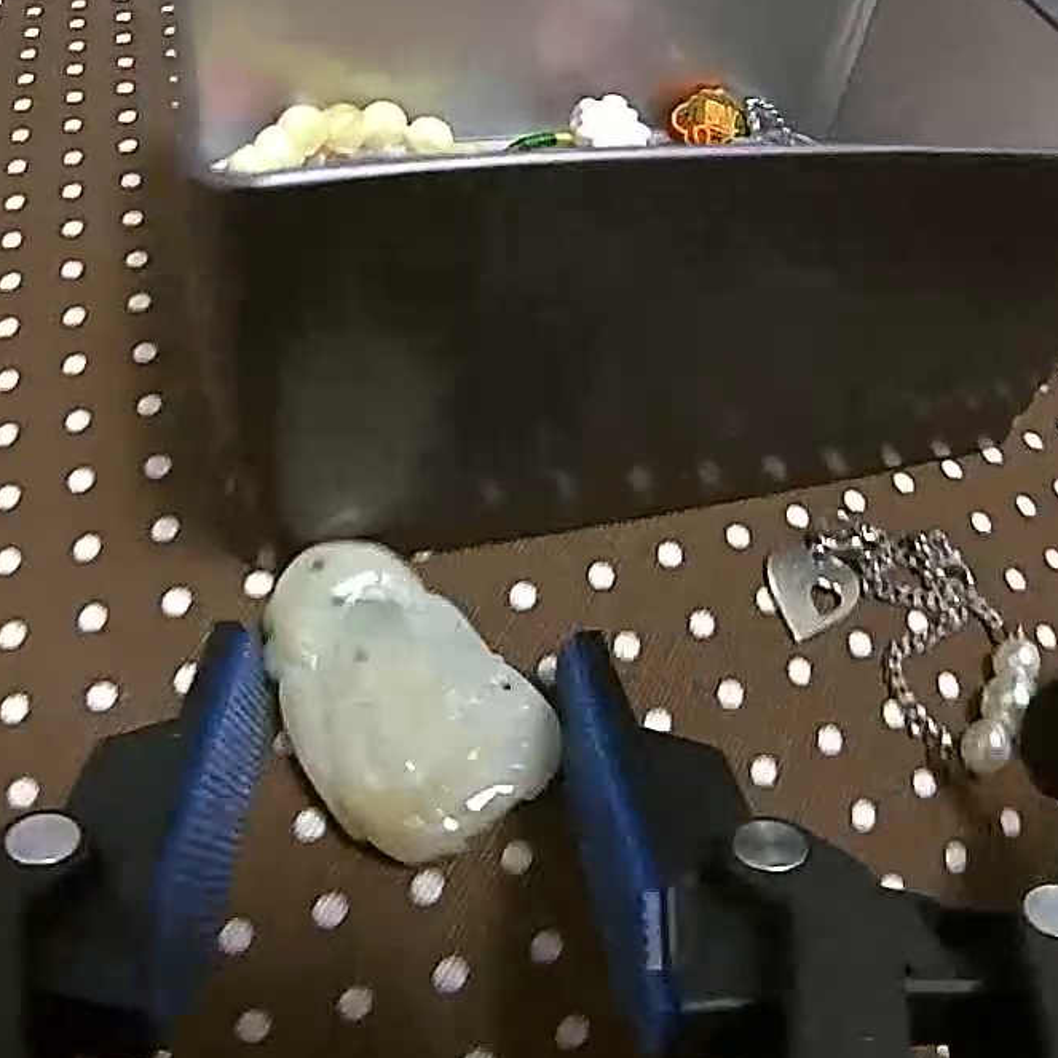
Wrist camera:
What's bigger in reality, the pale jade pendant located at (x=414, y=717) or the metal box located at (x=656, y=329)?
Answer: the metal box
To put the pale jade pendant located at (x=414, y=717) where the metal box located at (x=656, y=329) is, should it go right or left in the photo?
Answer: right
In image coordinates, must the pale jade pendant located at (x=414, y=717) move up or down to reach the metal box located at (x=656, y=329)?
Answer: up
